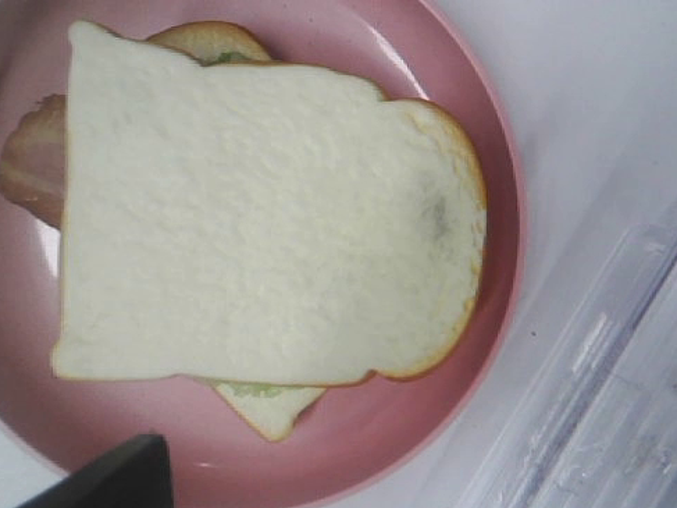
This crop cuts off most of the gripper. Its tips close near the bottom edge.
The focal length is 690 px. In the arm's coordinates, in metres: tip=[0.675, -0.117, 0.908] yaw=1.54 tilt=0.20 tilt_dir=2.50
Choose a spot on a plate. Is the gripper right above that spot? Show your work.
Plate: pixel (362, 430)
Spot straight below the gripper: (391, 337)
Gap right in the image: about -0.009 m
Gap up in the image: about -0.048 m
Image right, in the arm's axes = (cos(yaw), sin(yaw)) = (cos(1.54), sin(1.54)) = (0.031, 1.000)
Image up, in the arm's axes = (-sin(yaw), cos(yaw)) = (-1.000, 0.031)
Move = gap right * image right + gap up * image up = -0.009 * (0.031, 1.000) + (-0.048) * (-1.000, 0.031) = (0.048, -0.010) m
Target = tip + move = (0.675, -0.117) + (0.048, -0.010) = (0.723, -0.127) m
Distance to move = sqrt(0.048^2 + (-0.010)^2) = 0.049 m
Lined up (within 0.02 m)? 0.049 >= 0.02, so no
